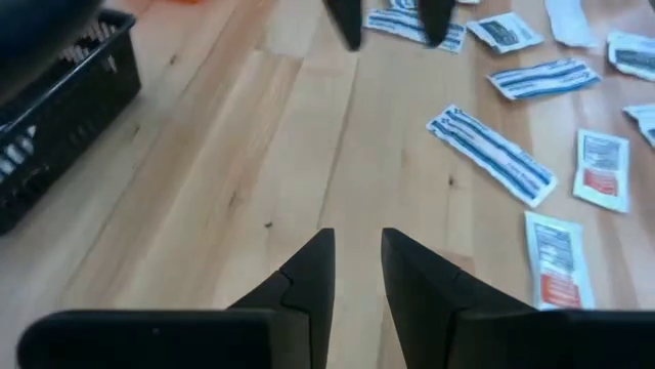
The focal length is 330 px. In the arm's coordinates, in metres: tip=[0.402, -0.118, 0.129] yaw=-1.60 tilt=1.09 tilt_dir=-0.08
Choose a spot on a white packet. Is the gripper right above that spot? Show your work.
White packet: at (528, 179)
Where the gripper would land: (335, 329)
Error right in the image ≈ 0.126 m
Error up in the image ≈ 0.091 m
Image right, in the arm's axes = (cos(yaw), sin(yaw)) = (cos(-1.60), sin(-1.60)) = (-0.029, -1.000)
Image up, in the arm's axes = (-sin(yaw), cos(yaw)) = (1.000, -0.029)
Move = error right × image right + error up × image up = 0.126 × (-0.029, -1.000) + 0.091 × (1.000, -0.029) = (0.087, -0.129) m
Goal = tip + move = (0.402, -0.118) + (0.087, -0.129) = (0.489, -0.247) m
Distance to move = √(0.087² + (-0.129)²) = 0.156 m
Lined up (within 0.02 m)? 0.156 ≥ 0.02, so no
